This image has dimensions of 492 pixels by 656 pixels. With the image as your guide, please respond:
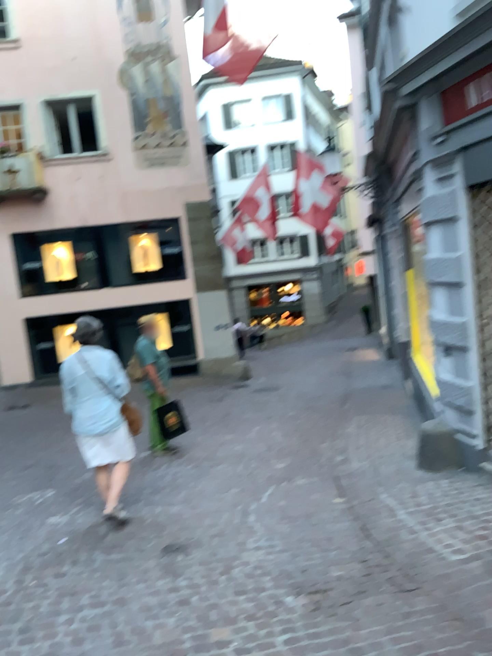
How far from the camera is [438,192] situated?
178 inches

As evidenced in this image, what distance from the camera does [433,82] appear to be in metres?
4.09

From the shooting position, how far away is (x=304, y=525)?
3.74 metres

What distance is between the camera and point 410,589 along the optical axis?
282 centimetres

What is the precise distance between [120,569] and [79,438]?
3.87 ft

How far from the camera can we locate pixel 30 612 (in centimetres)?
306

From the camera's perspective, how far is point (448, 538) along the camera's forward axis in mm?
3406

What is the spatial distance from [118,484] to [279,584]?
1.75 meters

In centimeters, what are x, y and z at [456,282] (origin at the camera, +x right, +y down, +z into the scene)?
(178, -33, 459)

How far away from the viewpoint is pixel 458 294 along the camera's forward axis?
15.0ft

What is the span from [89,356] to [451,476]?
295cm

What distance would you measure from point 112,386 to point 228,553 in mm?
1604

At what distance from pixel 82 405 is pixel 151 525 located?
1050mm

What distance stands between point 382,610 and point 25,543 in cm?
287

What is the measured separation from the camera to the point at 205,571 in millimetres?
3240

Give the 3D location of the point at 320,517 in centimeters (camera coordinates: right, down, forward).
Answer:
(53, 138, 384)

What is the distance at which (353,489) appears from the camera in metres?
4.23

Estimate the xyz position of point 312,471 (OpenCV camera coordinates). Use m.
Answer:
(0.58, 1.28, 4.64)
